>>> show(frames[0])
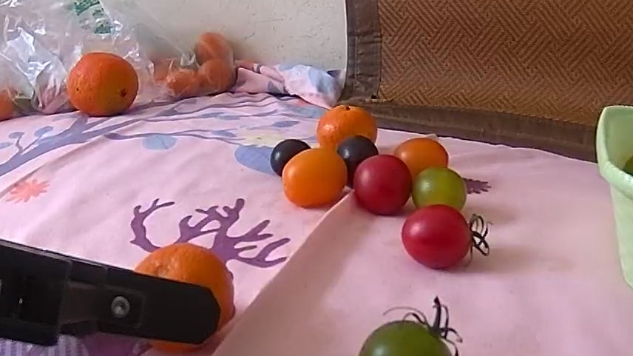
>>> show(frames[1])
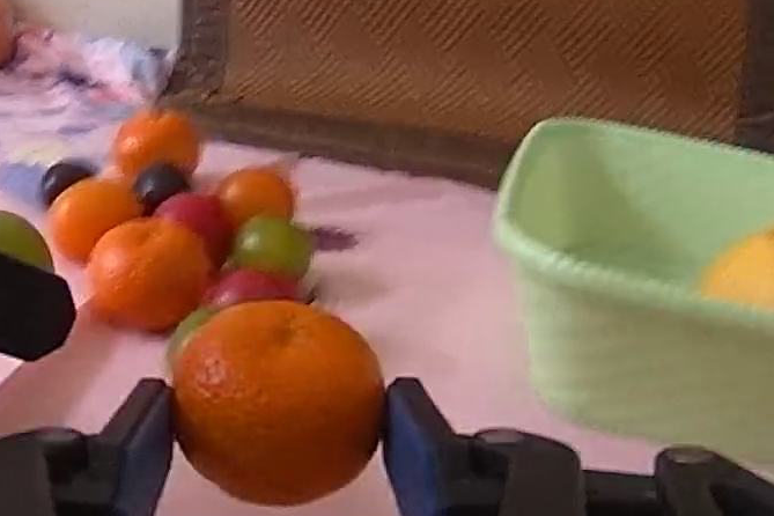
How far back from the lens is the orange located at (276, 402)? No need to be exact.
about 121 mm
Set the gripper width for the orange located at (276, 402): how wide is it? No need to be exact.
about 31 mm
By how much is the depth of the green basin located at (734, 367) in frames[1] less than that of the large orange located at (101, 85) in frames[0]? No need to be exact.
235 mm
